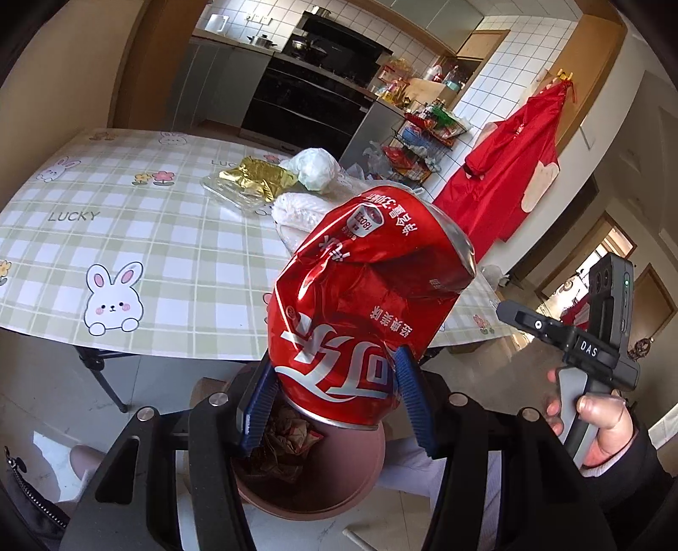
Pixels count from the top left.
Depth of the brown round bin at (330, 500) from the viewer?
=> 11.5 inches
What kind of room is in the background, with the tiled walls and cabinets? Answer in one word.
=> Kitchen
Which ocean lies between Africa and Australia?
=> The Indian Ocean lies between Africa and Australia.
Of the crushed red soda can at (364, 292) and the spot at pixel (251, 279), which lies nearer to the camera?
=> the crushed red soda can at (364, 292)
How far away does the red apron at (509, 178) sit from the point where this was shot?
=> 32.2 inches
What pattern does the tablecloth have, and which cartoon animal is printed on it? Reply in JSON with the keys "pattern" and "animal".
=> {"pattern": "checked", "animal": "rabbit"}
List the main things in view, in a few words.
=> crushed can, round bin, table, gripper, red garment, hand
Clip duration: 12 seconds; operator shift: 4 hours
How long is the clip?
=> The clip is 12 seconds long.
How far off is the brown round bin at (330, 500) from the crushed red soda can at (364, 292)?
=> 14.9 inches
